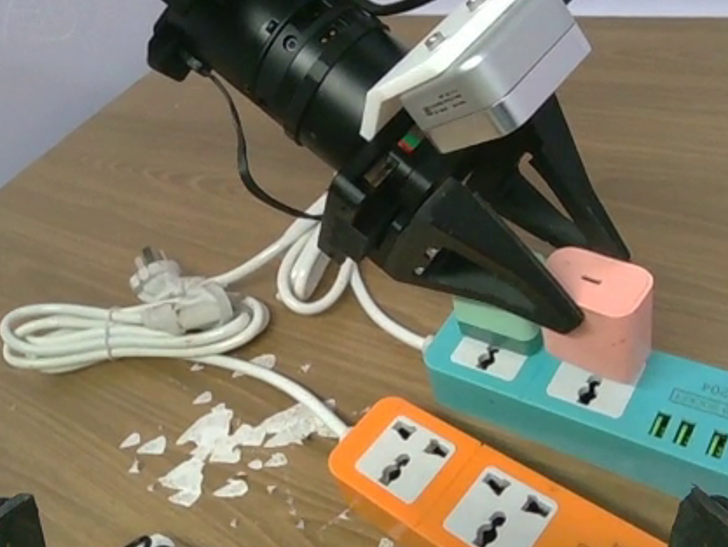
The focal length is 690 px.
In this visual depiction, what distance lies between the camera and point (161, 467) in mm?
365

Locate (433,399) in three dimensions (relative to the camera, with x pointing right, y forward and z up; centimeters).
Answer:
(3.6, 35.2, -6.5)

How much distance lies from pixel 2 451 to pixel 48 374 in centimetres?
5.9

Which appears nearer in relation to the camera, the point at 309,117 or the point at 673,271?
the point at 309,117

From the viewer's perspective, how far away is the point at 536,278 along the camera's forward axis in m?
0.252

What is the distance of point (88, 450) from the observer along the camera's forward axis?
0.388m

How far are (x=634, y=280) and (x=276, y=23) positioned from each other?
165 millimetres

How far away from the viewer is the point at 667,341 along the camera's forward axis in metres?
0.341

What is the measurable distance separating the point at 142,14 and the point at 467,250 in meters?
0.715

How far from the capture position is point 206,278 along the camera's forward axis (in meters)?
0.443

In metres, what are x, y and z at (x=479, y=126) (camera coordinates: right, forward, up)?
(0.033, 0.200, 0.042)

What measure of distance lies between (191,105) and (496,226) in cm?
52.1

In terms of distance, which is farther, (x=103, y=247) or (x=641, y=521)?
(x=103, y=247)

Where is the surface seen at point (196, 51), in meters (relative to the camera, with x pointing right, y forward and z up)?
(-0.067, 0.276, 0.089)

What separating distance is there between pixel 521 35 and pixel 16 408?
0.391m

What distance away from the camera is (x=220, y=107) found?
669mm

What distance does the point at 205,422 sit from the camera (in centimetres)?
38.1

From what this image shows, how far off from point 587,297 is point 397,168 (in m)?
0.089

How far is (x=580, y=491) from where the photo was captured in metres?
0.295

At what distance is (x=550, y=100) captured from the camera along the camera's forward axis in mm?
255

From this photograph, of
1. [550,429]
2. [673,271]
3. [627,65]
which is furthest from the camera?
[627,65]

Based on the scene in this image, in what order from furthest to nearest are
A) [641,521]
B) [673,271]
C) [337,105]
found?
[673,271], [641,521], [337,105]
